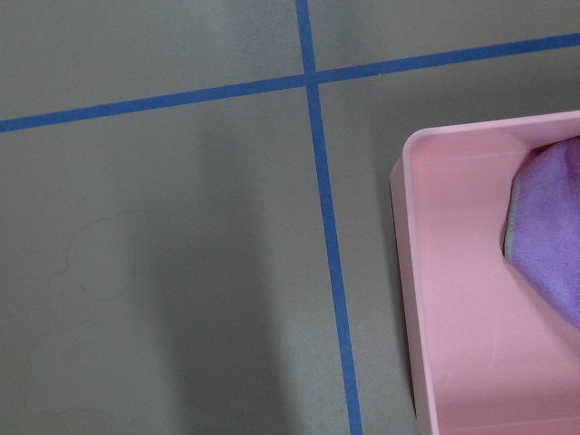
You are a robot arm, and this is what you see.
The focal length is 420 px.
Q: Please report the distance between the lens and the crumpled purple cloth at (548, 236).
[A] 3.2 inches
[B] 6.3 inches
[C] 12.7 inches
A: [C]
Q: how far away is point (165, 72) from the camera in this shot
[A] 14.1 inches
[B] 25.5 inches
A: [A]
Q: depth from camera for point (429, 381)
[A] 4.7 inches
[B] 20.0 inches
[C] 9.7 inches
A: [C]
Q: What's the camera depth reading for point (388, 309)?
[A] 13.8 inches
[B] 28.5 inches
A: [A]
